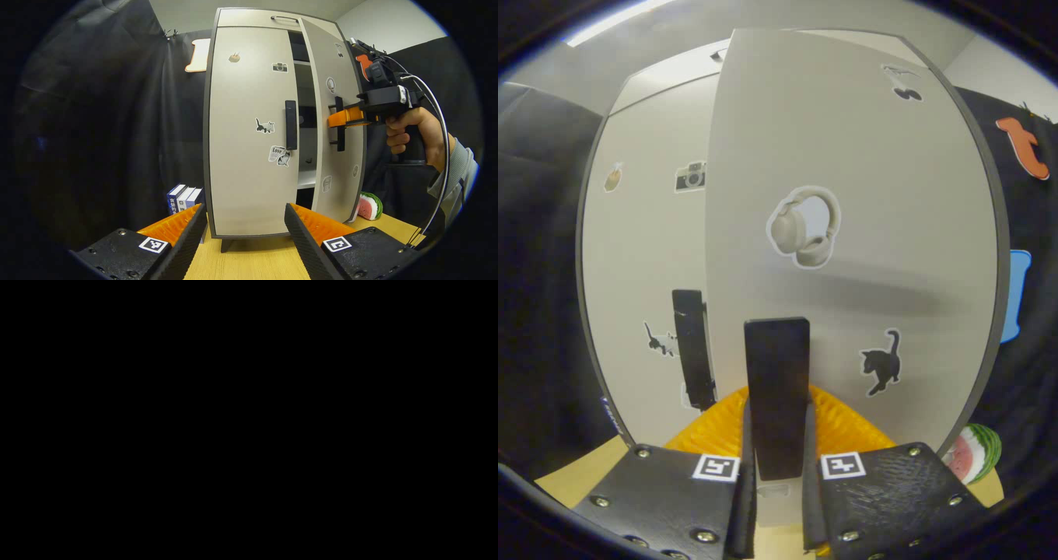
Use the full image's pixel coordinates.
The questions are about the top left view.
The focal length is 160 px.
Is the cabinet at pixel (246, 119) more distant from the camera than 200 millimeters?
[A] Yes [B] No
A
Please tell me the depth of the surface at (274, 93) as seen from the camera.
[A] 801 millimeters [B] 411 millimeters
B
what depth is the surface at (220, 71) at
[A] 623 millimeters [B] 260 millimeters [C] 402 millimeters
C
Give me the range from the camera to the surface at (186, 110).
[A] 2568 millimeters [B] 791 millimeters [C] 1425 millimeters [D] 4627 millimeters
B
